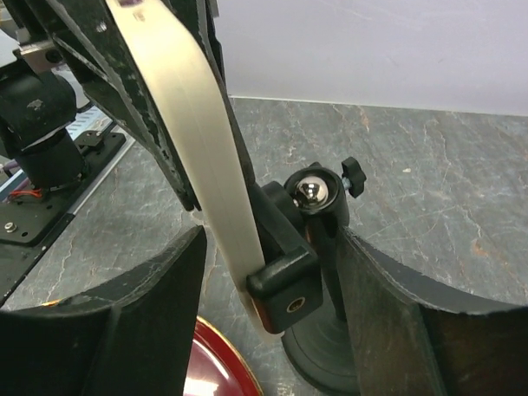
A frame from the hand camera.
How far to the left or right of where the gripper is pointing is the red plate near <218, 372> (centimetres)? A rough figure will do. -> 4 to the left
